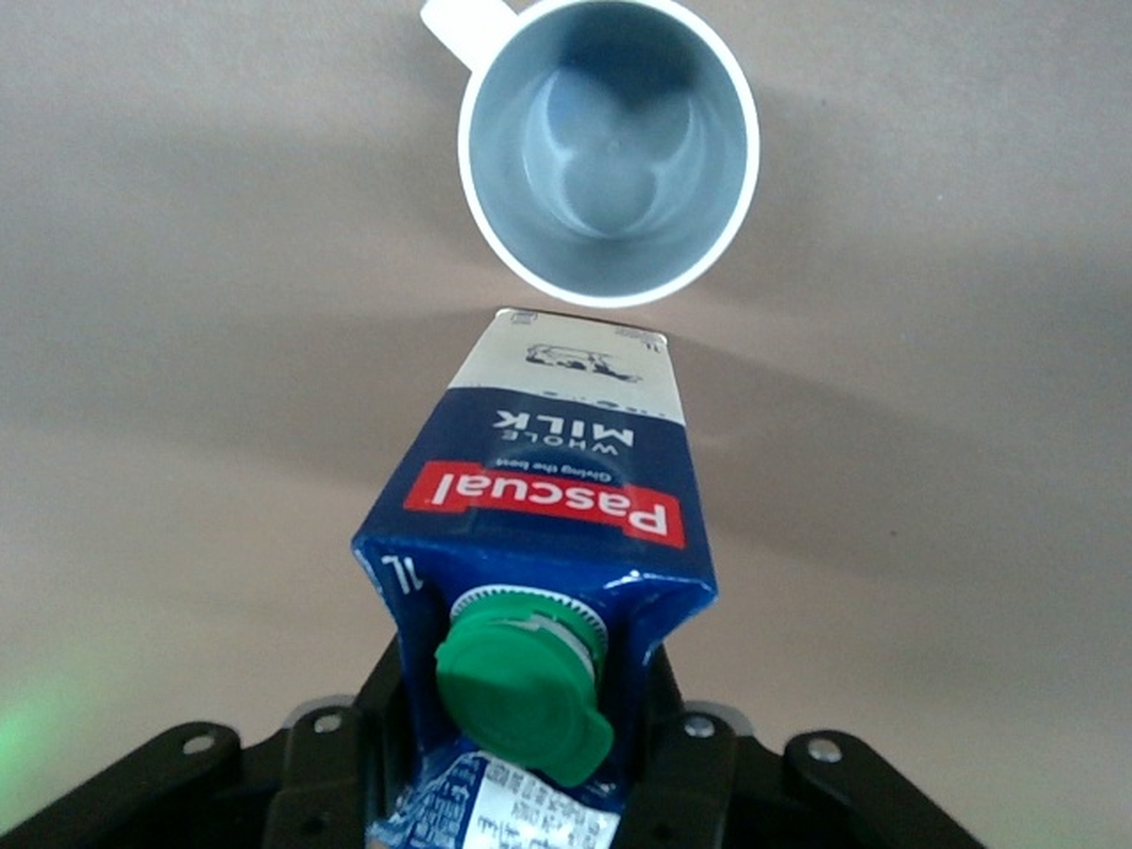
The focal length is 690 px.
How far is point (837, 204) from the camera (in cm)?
27.5
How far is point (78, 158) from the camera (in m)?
0.29
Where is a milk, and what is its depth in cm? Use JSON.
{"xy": [538, 506], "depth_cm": 13.4}
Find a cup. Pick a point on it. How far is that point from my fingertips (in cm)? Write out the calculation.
Where the fingertips would meet: pixel (528, 691), depth ~ 16.4 cm
Cup: pixel (609, 149), depth ~ 27.2 cm
Forward = object depth - fingertip depth = 27.2 - 16.4 = 10.8 cm
Right of the fingertips ~ 2.5 cm
Down from the fingertips ~ -17.5 cm
Total distance = sqrt(forward**2 + right**2 + down**2) = sqrt(10.8**2 + 2.5**2 + (-17.5)**2) = 20.7 cm
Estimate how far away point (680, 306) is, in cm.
29.8
